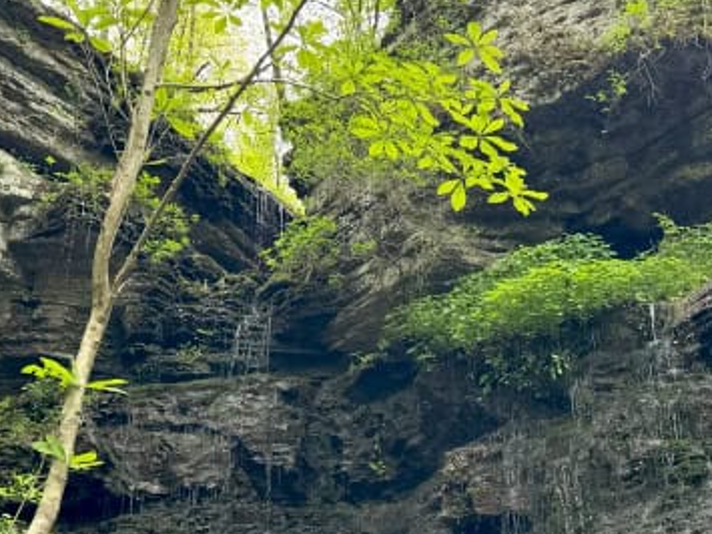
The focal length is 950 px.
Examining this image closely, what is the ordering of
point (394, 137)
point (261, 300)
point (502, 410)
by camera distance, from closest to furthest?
point (394, 137) < point (502, 410) < point (261, 300)

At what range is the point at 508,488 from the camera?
12.4 meters

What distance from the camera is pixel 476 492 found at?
1254 centimetres

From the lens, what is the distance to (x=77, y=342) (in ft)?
47.1

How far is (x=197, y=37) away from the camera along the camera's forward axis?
2340 centimetres

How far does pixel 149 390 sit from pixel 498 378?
5.31 meters

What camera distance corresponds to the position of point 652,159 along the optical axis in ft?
51.7

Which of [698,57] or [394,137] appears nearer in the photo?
[394,137]

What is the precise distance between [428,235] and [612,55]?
13.8 ft

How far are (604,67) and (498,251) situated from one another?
3463 mm

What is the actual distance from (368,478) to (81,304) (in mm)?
5008

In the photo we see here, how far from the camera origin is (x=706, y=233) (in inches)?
585

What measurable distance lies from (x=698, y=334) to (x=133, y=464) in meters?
8.11

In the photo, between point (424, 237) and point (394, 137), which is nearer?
point (394, 137)

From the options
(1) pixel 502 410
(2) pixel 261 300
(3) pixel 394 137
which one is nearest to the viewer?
(3) pixel 394 137

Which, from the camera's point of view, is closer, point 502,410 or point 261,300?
point 502,410

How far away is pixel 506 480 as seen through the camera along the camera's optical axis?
40.9 feet

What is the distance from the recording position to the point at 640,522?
35.2ft

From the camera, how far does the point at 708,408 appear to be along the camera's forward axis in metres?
11.5

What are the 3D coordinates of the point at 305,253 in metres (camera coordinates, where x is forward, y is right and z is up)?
(16.08, -0.80, 0.20)

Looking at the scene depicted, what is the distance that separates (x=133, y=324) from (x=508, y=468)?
21.3 feet

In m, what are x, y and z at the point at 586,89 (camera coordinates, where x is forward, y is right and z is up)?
(15.51, 3.79, 2.91)

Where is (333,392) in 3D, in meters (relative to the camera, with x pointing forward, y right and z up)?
(15.67, -0.34, -2.06)
